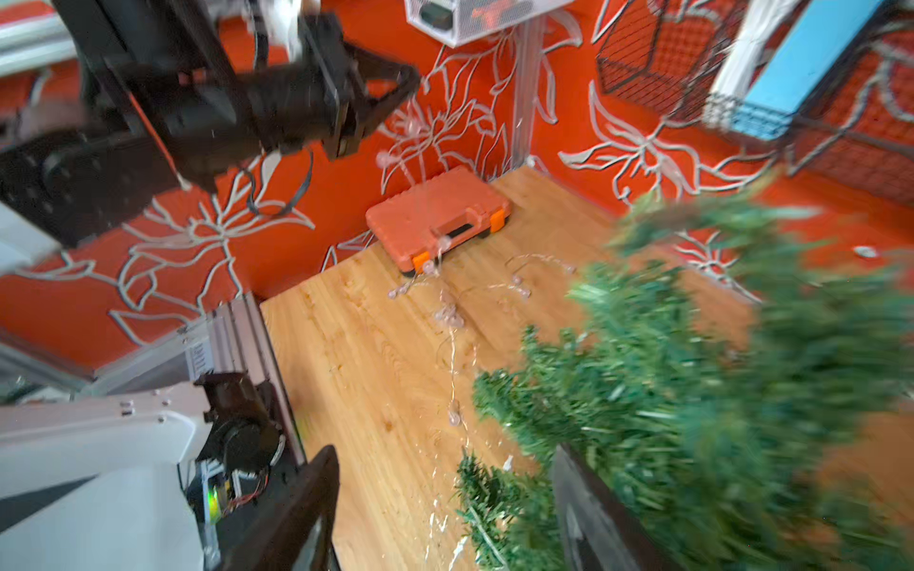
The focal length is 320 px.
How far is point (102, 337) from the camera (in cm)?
55.7
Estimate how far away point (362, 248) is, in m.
0.771
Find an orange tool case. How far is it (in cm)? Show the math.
Location: (452, 207)
Edges: (383, 247), (491, 188)
Apparent size = √((491 - 383)² + (247 - 188)²) = 123 px
Real size ≈ 26.8 cm
Distance from the camera = focal length · real size / apparent size = 320 · 26.8 / 123 = 69.7 cm
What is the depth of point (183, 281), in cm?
58.1
